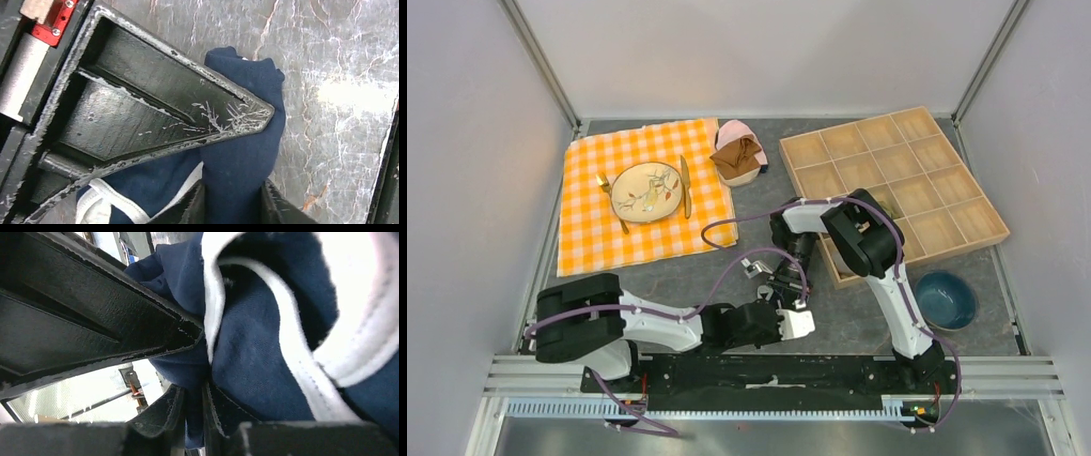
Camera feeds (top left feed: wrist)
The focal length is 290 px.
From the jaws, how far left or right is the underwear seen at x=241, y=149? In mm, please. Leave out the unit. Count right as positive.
+3
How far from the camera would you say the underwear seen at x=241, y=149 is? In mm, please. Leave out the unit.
133
